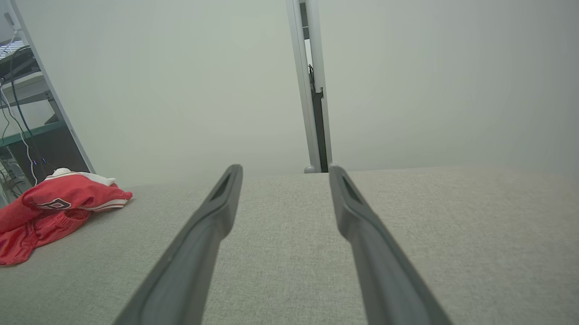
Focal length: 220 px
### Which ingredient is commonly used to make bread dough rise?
Yeast

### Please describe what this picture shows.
Two grey gripper fingers extend over a pale, textured surface, with a crumpled red and white garment at the left and pale panels behind.

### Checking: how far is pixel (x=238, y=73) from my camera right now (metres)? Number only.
0.70

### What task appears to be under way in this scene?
The gripper may be about to handle a piece of clothing, although it is not holding anything yet.

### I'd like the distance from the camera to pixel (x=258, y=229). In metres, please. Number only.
0.31

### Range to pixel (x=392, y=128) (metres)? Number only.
0.68

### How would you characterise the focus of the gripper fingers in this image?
Slightly blurred

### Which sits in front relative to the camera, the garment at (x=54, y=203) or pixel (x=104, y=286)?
pixel (x=104, y=286)

